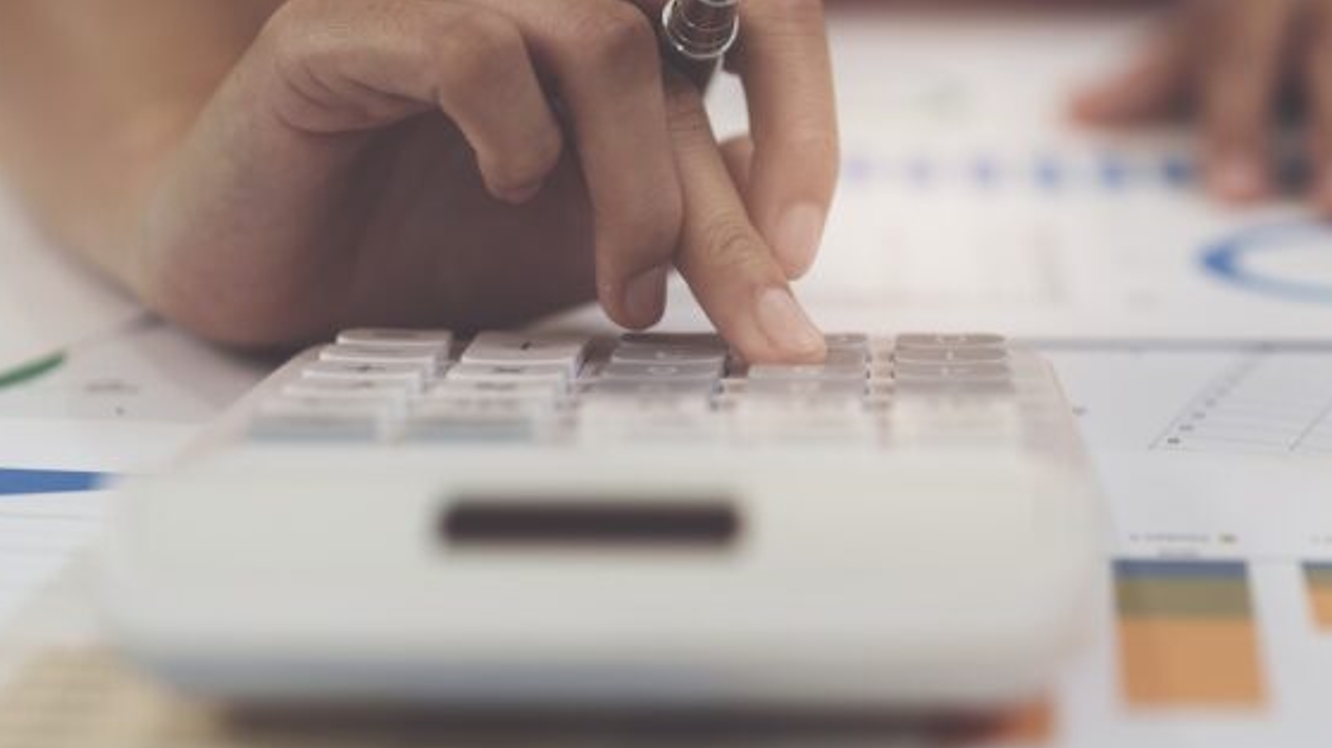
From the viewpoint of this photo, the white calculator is 239 millimeters away.
